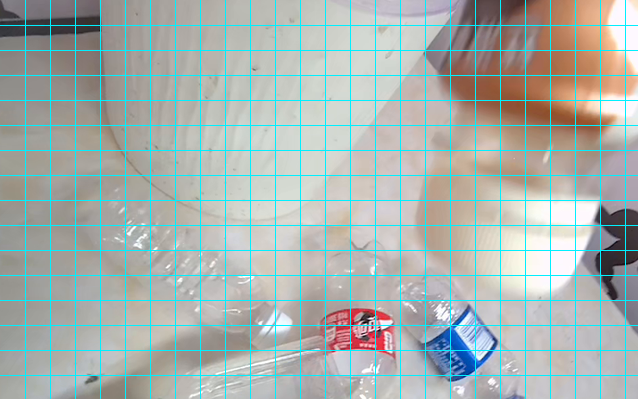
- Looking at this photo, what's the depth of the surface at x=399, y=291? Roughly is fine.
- The depth is 44cm.
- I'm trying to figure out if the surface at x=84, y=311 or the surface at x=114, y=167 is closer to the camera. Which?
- The closer one is the surface at x=84, y=311.
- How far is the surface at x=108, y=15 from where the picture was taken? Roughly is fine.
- Looks like 33cm.
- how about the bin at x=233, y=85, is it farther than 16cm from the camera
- yes
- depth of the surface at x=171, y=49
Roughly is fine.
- 29cm.
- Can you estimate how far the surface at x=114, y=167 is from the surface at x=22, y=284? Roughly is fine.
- roughly 11cm
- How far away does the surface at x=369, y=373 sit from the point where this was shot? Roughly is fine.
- I'd say 32cm.
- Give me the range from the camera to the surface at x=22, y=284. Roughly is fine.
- Somewhere near 32cm.
